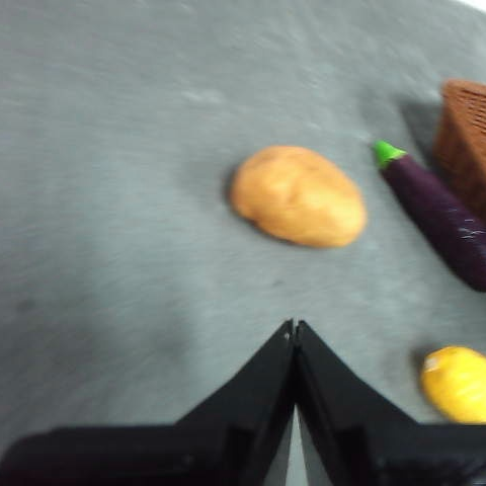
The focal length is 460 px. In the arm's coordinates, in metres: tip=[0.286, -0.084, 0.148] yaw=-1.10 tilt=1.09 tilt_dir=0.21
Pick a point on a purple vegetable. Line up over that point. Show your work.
Purple vegetable: pixel (450, 221)
Going straight down, the gripper lands at: (175, 452)
Gap right in the picture ≈ 0.188 m
Gap up in the picture ≈ 0.189 m
Picture right, in the arm's axes = (cos(yaw), sin(yaw)) = (cos(-1.10), sin(-1.10)) = (0.454, -0.891)
Picture up, in the arm's axes = (-sin(yaw), cos(yaw)) = (0.891, 0.454)
Move = gap right × picture right + gap up × picture up = 0.188 × (0.454, -0.891) + 0.189 × (0.891, 0.454) = (0.254, -0.082) m
New position = tip + move = (0.286, -0.084) + (0.254, -0.082) = (0.540, -0.166) m
Distance to move = √(0.254² + (-0.082)²) = 0.267 m
Lined up already (within 0.02 m)? 0.267 ≥ 0.02, so no
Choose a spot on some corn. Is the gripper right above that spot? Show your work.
Corn: pixel (478, 387)
Going straight down, the gripper lands at: (175, 452)
Gap right in the picture ≈ 0.179 m
Gap up in the picture ≈ 0.050 m
Picture right, in the arm's axes = (cos(yaw), sin(yaw)) = (cos(-1.10), sin(-1.10)) = (0.454, -0.891)
Picture up, in the arm's axes = (-sin(yaw), cos(yaw)) = (0.891, 0.454)
Move = gap right × picture right + gap up × picture up = 0.179 × (0.454, -0.891) + 0.050 × (0.891, 0.454) = (0.126, -0.137) m
New position = tip + move = (0.286, -0.084) + (0.126, -0.137) = (0.412, -0.221) m
Distance to move = √(0.126² + (-0.137)²) = 0.186 m
Lined up (within 0.02 m)? 0.186 ≥ 0.02, so no
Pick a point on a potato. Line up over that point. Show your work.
Potato: pixel (300, 195)
Going straight down, the gripper lands at: (175, 452)
Gap right in the picture ≈ 0.041 m
Gap up in the picture ≈ 0.141 m
Picture right, in the arm's axes = (cos(yaw), sin(yaw)) = (cos(-1.10), sin(-1.10)) = (0.454, -0.891)
Picture up, in the arm's axes = (-sin(yaw), cos(yaw)) = (0.891, 0.454)
Move = gap right × picture right + gap up × picture up = 0.041 × (0.454, -0.891) + 0.141 × (0.891, 0.454) = (0.144, 0.027) m
New position = tip + move = (0.286, -0.084) + (0.144, 0.027) = (0.430, -0.057) m
Distance to move = √(0.144² + 0.027²) = 0.147 m
Lined up already (within 0.02 m)? 0.147 ≥ 0.02, so no
